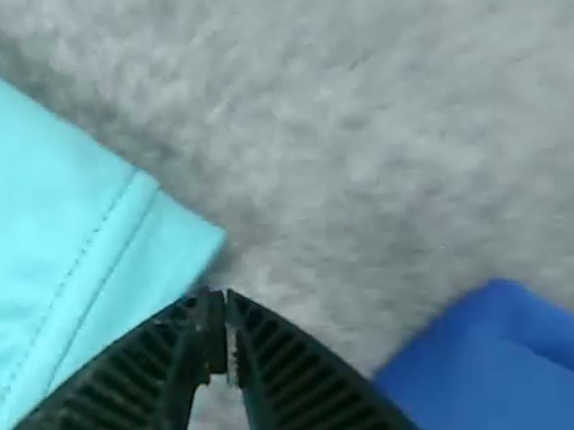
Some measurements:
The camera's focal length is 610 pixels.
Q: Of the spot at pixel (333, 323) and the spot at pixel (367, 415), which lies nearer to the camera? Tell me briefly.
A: It looks like the spot at pixel (367, 415) is nearer.
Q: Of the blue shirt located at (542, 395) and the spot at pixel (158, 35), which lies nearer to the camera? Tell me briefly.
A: It looks like the spot at pixel (158, 35) is nearer.
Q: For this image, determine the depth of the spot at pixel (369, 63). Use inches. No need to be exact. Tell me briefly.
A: About 6 in from the camera.
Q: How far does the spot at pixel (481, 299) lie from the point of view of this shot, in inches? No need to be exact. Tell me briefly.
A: The spot at pixel (481, 299) sits about 6 in away.
